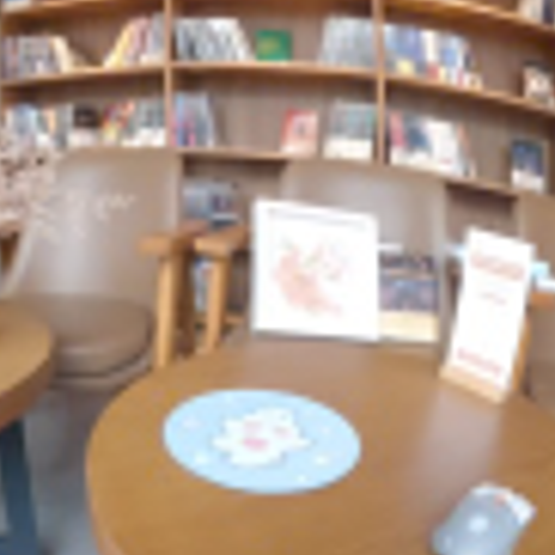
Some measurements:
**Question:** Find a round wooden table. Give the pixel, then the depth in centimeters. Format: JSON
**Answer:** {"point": [381, 533], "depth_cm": 40.0}

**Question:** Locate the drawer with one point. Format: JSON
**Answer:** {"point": null}

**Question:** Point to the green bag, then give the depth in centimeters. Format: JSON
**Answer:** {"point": null, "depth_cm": null}

